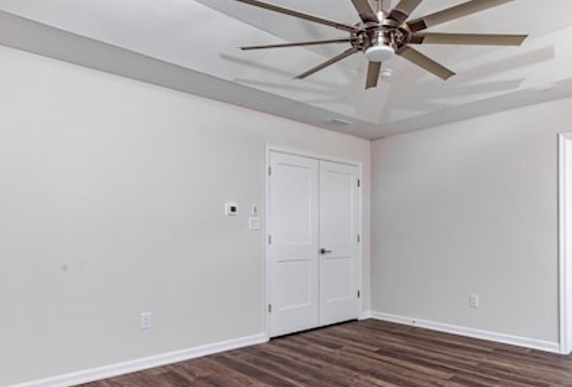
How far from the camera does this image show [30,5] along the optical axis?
8.87 ft

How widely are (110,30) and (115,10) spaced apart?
0.14m

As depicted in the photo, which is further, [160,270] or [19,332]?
[160,270]

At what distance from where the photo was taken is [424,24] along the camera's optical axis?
2.19 meters

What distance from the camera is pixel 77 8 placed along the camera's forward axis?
9.20 feet

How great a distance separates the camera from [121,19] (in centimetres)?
295

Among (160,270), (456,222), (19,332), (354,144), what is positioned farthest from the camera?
(354,144)

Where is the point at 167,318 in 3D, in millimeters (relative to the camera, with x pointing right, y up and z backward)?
(-1071, -1159, -3605)

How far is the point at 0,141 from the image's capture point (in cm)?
303

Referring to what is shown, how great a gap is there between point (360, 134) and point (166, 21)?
2.89 meters

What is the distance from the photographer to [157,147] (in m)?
3.74

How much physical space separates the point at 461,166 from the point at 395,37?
266 cm

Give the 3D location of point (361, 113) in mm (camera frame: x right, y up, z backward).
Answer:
(857, 865, -4548)

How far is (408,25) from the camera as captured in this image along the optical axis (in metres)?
2.26

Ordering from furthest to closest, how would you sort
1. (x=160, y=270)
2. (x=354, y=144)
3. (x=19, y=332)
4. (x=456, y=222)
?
(x=354, y=144) → (x=456, y=222) → (x=160, y=270) → (x=19, y=332)

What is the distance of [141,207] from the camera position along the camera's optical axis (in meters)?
3.59

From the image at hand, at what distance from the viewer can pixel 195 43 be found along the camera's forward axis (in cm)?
328

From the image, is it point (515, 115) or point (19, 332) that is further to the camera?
point (515, 115)

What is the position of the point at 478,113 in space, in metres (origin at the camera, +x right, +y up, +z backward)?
(2.09, 0.84, -4.31)

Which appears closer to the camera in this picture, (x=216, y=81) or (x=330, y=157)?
(x=216, y=81)

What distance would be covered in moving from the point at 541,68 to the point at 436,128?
1462 millimetres

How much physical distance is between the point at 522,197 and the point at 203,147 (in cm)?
328

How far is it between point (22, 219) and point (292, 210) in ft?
8.41
